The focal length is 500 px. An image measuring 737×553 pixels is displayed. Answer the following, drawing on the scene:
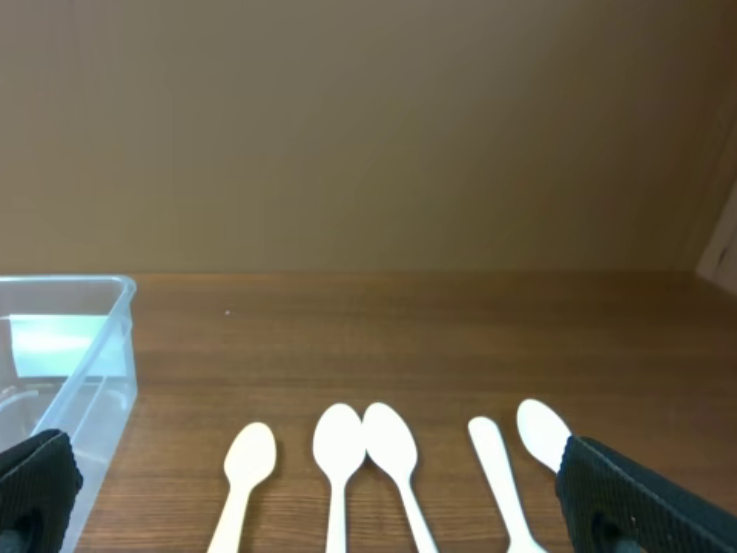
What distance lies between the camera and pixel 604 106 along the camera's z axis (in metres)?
0.608

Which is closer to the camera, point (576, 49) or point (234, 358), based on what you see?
point (234, 358)

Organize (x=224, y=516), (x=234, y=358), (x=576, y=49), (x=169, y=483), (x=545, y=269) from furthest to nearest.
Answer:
(x=545, y=269) → (x=576, y=49) → (x=234, y=358) → (x=169, y=483) → (x=224, y=516)

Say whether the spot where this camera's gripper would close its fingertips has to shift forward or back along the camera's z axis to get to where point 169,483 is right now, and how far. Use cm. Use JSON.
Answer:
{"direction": "forward", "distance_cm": 22.1}

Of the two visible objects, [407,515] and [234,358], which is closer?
[407,515]

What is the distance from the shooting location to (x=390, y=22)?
1.734 feet

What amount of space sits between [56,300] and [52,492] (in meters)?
0.337

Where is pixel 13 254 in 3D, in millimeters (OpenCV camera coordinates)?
(-438, -28, 568)

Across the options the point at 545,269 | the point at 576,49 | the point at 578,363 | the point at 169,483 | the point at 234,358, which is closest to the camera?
the point at 169,483

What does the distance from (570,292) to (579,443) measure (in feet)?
1.896

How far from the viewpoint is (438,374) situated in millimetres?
456

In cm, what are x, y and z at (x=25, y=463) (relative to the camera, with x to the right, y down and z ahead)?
(-5.5, 3.0, 7.4)

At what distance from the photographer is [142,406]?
1.247ft

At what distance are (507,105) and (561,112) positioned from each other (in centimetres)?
6.7

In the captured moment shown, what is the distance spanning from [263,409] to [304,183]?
0.294 m

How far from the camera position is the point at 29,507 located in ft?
0.245

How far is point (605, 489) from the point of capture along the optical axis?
84 mm

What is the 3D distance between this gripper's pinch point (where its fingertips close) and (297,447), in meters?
0.280

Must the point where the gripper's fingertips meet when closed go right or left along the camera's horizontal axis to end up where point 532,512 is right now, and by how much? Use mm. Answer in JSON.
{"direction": "right", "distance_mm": 112}

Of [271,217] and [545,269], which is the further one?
[545,269]

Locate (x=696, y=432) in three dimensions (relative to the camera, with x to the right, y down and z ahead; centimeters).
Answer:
(25.1, 12.0, 41.0)

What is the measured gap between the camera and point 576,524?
93 mm

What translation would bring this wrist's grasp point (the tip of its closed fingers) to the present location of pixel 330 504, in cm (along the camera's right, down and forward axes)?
(-1.4, 10.9, 21.8)

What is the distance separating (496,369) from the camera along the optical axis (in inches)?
18.46

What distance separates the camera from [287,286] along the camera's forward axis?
0.598m

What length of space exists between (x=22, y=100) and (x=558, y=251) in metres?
0.668

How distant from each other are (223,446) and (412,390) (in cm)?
16.3
